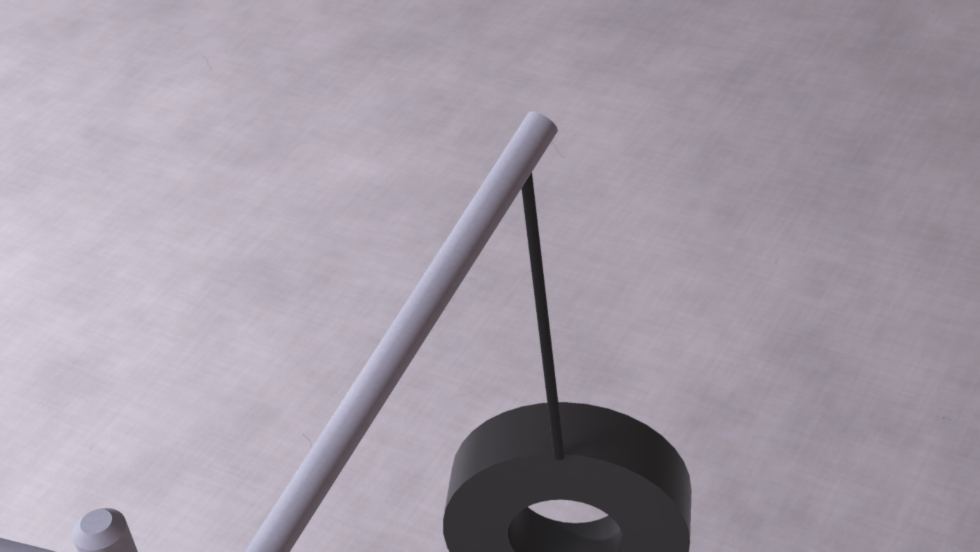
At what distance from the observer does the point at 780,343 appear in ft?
2.609

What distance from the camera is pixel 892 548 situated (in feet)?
2.282

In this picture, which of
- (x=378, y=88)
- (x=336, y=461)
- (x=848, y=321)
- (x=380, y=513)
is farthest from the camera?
(x=378, y=88)

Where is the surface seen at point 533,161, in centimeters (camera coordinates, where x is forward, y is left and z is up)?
(36.6, -1.0, 2.5)

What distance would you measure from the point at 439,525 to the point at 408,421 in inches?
2.65

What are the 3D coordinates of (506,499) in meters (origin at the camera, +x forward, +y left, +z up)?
(0.448, -0.004, -0.061)

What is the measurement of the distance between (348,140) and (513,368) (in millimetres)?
221

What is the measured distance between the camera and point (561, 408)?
1.462 feet

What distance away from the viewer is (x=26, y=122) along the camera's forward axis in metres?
1.011

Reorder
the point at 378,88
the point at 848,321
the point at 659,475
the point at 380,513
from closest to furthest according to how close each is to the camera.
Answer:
1. the point at 659,475
2. the point at 380,513
3. the point at 848,321
4. the point at 378,88

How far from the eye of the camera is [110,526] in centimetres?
29.1

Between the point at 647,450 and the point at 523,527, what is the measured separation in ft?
0.163

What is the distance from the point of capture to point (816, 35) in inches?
38.96

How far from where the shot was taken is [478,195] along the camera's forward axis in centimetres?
36.2

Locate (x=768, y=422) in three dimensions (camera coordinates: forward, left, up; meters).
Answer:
(0.757, -0.128, -0.067)

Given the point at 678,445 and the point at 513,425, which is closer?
the point at 513,425

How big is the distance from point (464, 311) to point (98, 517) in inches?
21.55

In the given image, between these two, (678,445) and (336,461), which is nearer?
(336,461)

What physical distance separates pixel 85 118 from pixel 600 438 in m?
0.647

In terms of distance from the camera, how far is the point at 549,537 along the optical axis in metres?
0.475

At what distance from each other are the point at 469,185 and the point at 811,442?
263 millimetres

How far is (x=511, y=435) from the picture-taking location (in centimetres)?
44.4

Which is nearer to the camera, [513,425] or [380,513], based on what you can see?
[513,425]
